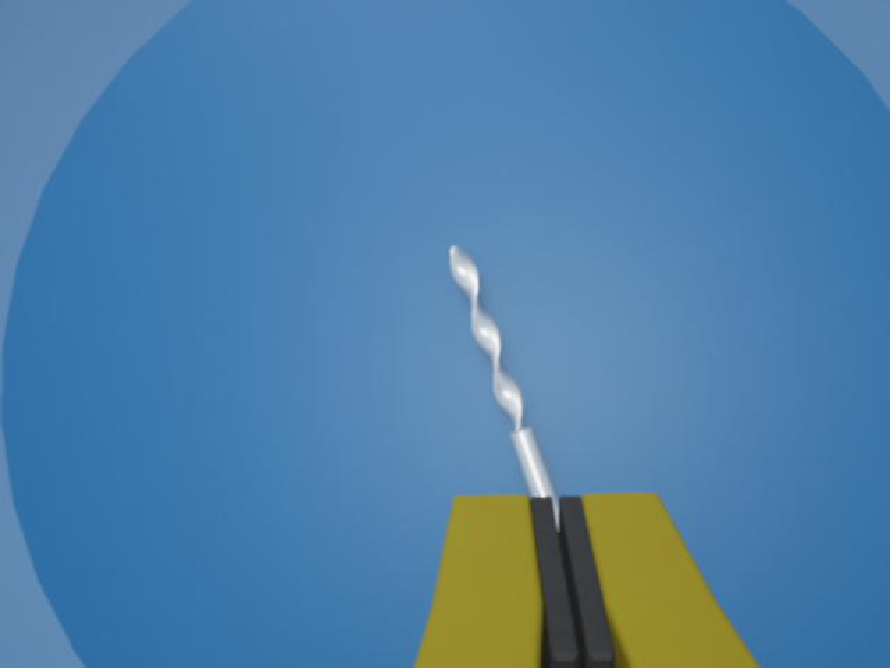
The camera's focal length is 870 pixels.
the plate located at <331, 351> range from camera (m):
0.13
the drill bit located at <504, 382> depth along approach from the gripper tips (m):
0.03
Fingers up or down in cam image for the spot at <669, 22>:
up
